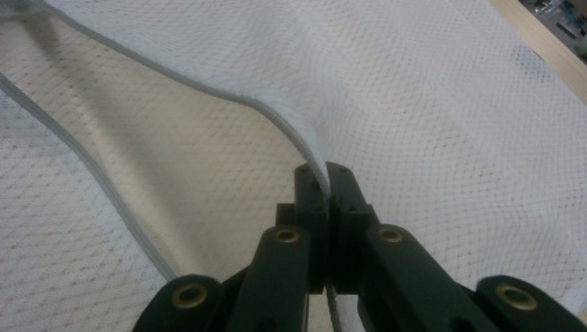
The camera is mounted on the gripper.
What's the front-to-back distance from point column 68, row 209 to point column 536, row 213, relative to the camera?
~7 cm

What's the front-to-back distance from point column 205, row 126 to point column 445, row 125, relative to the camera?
~5 cm

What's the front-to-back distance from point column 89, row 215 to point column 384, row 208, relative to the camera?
~4 cm

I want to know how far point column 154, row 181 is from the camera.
~17 cm

